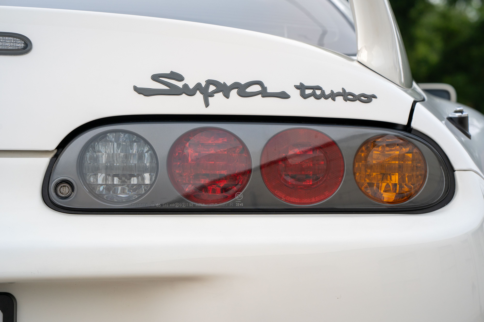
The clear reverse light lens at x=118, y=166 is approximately 9.1 cm in width.
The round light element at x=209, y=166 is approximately 10.3 cm in width.
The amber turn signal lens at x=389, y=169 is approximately 9.2 cm in width.
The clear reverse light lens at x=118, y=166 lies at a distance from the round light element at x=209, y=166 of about 11.1 cm.
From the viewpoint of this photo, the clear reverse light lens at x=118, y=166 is 63.3 cm away.
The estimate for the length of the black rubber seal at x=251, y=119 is 49.6 cm.
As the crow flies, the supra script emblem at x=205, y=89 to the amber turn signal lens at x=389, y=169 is 24.9 cm.
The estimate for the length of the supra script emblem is 18.9 cm.
